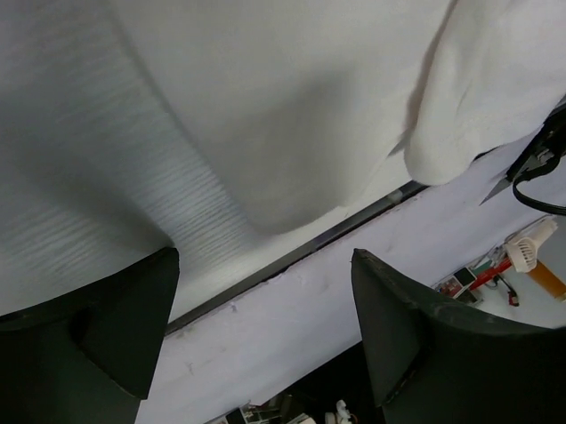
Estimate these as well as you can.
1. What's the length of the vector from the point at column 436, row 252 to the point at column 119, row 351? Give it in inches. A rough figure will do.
16in.
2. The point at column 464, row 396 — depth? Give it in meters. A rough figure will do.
0.06m.
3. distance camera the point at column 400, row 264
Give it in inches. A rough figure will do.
15in.
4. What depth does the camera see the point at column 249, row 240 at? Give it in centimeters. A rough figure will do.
17cm.
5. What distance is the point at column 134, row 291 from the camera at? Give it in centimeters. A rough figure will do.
10cm.
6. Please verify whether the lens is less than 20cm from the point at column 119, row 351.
Yes.
